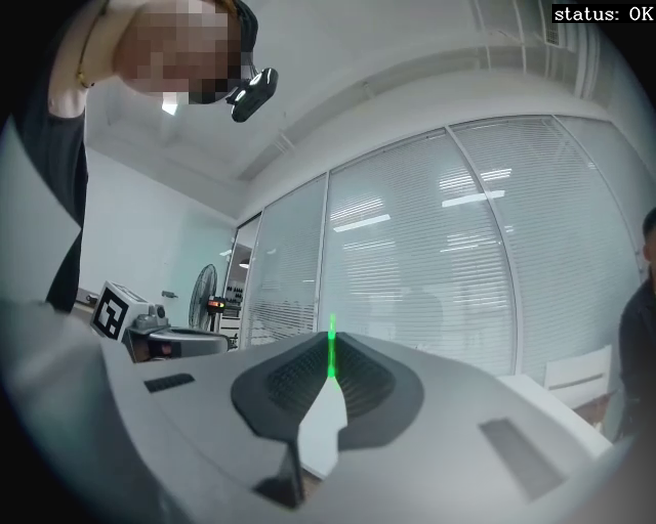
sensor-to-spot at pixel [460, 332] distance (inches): 20.9
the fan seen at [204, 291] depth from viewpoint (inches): 43.1
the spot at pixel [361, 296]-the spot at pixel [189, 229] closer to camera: spot at pixel [361, 296]
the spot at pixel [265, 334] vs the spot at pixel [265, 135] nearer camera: spot at pixel [265, 334]
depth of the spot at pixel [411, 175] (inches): 34.6
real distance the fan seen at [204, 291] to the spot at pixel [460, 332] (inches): 68.4
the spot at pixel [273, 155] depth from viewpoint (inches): 88.4
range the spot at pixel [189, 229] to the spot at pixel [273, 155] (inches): 70.5
